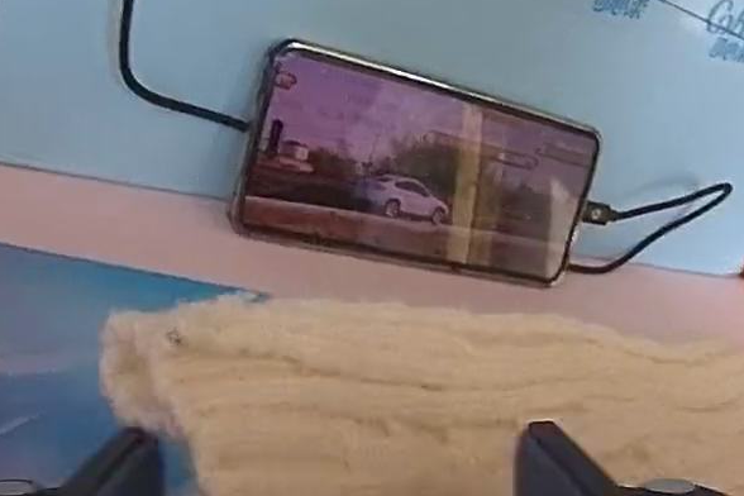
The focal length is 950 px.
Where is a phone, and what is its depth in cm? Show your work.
Location: (365, 157)
Endpoints: (395, 260), (439, 83)
Span in the image = sqrt((439 - 395)^2 + (260 - 83)^2) = 182 px
Actual span ≈ 7.5 cm
Depth = focal length * actual span / span in the image = 950 * 7.5 / 182 = 39.1 cm
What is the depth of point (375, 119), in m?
0.372
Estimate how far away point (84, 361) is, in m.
0.249
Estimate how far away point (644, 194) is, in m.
0.481
